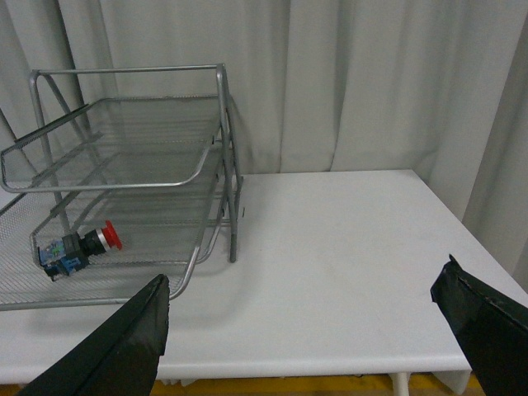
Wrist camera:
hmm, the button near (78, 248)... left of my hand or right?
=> left
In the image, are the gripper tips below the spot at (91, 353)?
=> No.
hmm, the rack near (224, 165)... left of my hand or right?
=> left
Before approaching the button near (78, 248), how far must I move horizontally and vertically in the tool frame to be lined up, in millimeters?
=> Move 214 mm left and 156 mm down.
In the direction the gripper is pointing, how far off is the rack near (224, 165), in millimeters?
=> That'd be 381 mm.
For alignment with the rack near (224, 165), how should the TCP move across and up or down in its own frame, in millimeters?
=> It's 69 mm left and 131 mm down in the gripper's frame.
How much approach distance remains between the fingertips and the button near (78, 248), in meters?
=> Still 0.21 m.
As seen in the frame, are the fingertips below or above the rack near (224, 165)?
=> In the frame, the fingertips are below the rack near (224, 165).
